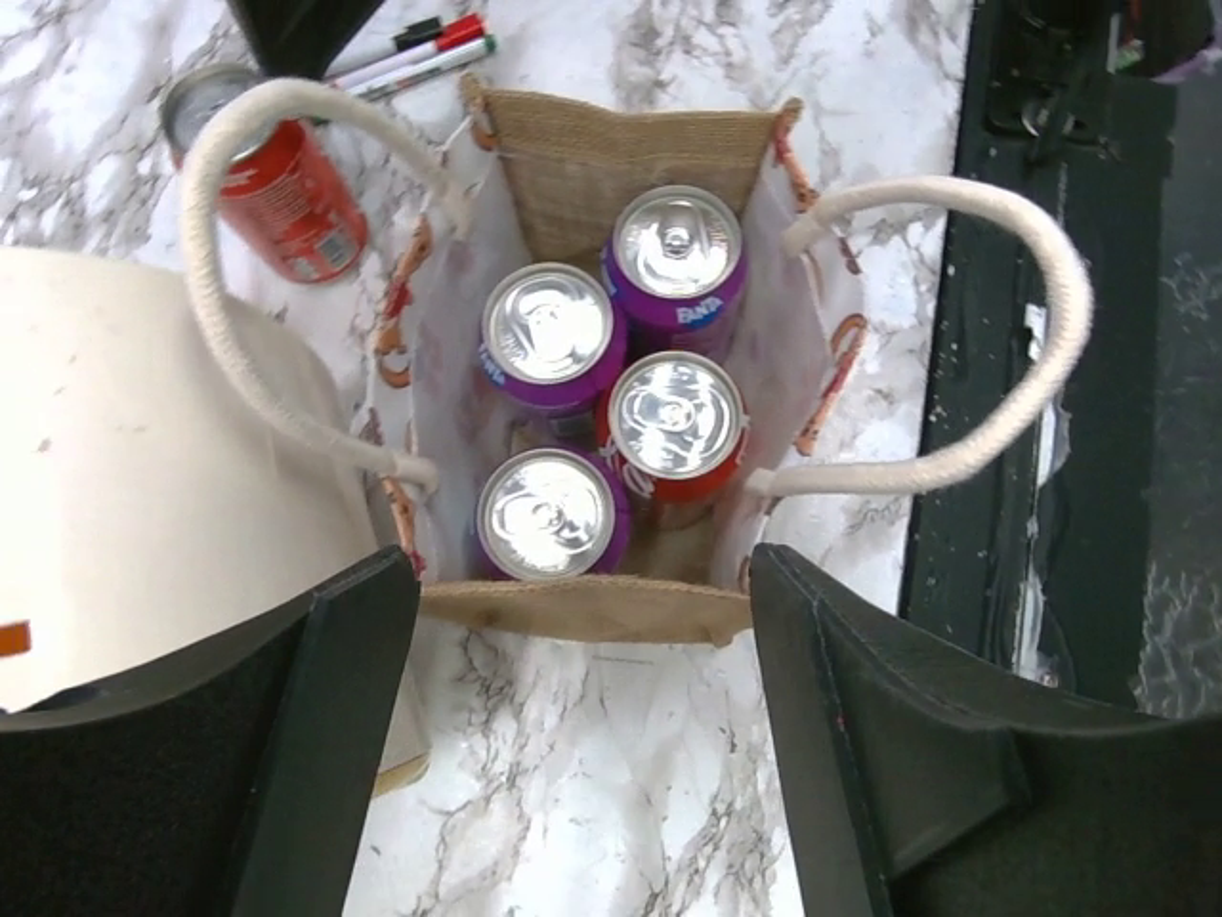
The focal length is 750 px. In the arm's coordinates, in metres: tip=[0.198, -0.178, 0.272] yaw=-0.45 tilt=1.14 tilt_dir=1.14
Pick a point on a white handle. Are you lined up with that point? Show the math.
White handle: at (948, 467)
Where the gripper would land if lowered vertically: (608, 618)
Gap right in the picture ≈ 0.097 m
Gap up in the picture ≈ 0.032 m
Picture right, in the arm's axes = (cos(yaw), sin(yaw)) = (cos(-0.45), sin(-0.45)) = (0.900, -0.435)
Picture up, in the arm's axes = (-sin(yaw), cos(yaw)) = (0.435, 0.900)
Move = gap right × picture right + gap up × picture up = 0.097 × (0.900, -0.435) + 0.032 × (0.435, 0.900) = (0.101, -0.013) m
New position = tip + move = (0.198, -0.178) + (0.101, -0.013) = (0.299, -0.191) m
Length of the move = √(0.101² + (-0.013)²) = 0.102 m
Lined up (within 0.02 m)? 0.102 ≥ 0.02, so no
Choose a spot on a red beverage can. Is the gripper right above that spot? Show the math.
Red beverage can: at (673, 419)
Where the gripper would land if lowered vertically: (608, 618)
Gap right in the picture ≈ 0.026 m
Gap up in the picture ≈ 0.077 m
Picture right, in the arm's axes = (cos(yaw), sin(yaw)) = (cos(-0.45), sin(-0.45)) = (0.900, -0.435)
Picture up, in the arm's axes = (-sin(yaw), cos(yaw)) = (0.435, 0.900)
Move = gap right × picture right + gap up × picture up = 0.026 × (0.900, -0.435) + 0.077 × (0.435, 0.900) = (0.057, 0.058) m
New position = tip + move = (0.198, -0.178) + (0.057, 0.058) = (0.255, -0.120) m
Length of the move = √(0.057² + 0.058²) = 0.081 m
Lined up (within 0.02 m)? 0.081 ≥ 0.02, so no
